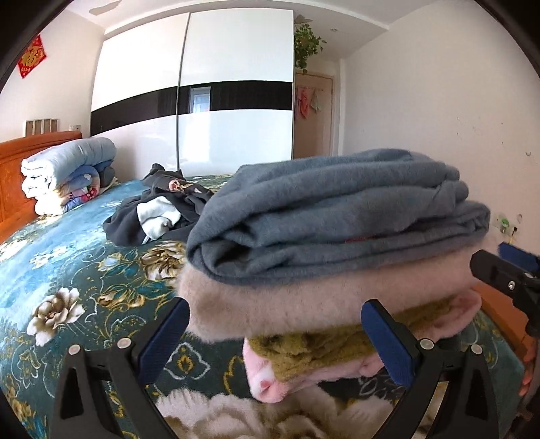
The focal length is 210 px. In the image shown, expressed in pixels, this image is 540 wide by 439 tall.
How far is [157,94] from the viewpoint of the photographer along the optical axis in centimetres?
134.1

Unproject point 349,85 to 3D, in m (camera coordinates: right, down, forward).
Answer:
(1.174, -2.330, 2.387)

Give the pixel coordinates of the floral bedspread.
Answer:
(67,270)

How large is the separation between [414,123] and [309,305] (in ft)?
6.924

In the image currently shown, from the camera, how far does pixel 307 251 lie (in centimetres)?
11.0

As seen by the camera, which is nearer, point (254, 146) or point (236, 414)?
point (236, 414)

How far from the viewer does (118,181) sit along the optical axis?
1.581 meters

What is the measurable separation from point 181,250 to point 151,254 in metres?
0.072

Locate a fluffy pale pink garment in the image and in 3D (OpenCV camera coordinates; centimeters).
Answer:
(303, 304), at (1.7, 3.7, 11.0)

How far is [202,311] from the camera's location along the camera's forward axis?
11.2 cm

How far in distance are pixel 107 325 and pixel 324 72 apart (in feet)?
12.652

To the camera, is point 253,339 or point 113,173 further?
point 113,173

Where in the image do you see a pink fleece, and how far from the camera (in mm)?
(270, 381), 144 mm

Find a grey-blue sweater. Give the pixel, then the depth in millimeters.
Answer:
(330, 216), 108 millimeters

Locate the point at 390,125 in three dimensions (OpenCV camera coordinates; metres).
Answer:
(1.274, -1.215, 1.755)

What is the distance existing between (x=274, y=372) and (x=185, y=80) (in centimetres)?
208.4

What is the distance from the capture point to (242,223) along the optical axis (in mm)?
117

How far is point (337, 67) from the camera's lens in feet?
8.216

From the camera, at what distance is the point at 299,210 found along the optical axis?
113 millimetres

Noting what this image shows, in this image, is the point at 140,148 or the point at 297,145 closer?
the point at 140,148

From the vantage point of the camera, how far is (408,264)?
11.5 cm
